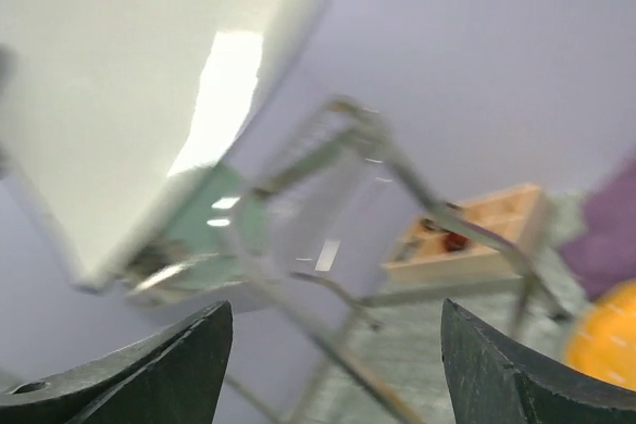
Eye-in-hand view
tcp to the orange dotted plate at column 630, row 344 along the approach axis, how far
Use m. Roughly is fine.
Approx. 0.14 m.
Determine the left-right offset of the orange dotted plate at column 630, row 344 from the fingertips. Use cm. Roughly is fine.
30 cm right.
